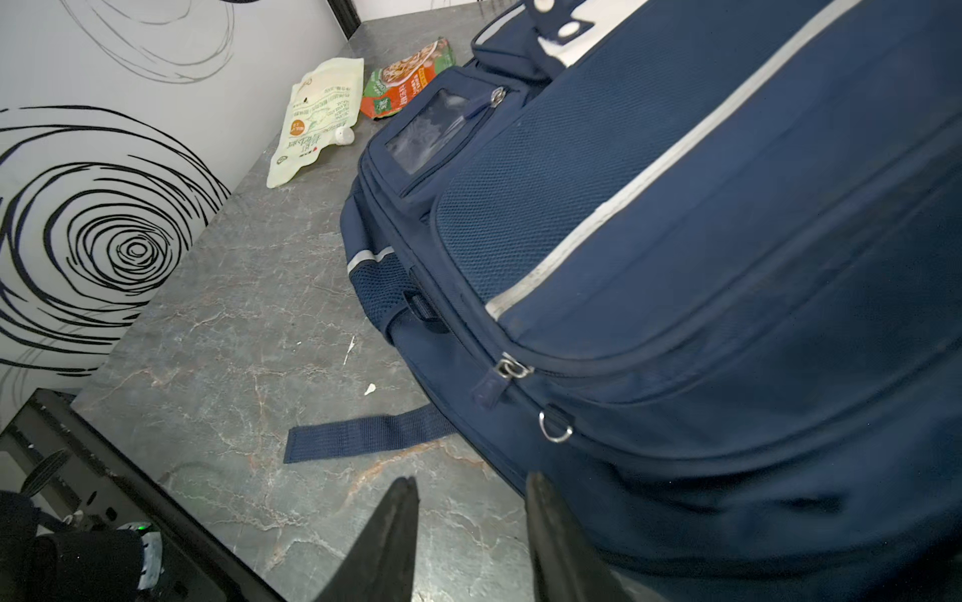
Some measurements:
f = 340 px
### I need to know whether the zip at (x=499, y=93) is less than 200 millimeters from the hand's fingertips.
no

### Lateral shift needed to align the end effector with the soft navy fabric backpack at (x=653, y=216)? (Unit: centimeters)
Around 6.7 centimeters right.

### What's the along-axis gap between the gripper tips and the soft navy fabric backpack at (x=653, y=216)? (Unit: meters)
I'd say 0.058 meters.

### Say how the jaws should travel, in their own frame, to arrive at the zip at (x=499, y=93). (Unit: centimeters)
Go 2.5 centimeters right, 10.3 centimeters up and 22.6 centimeters forward.

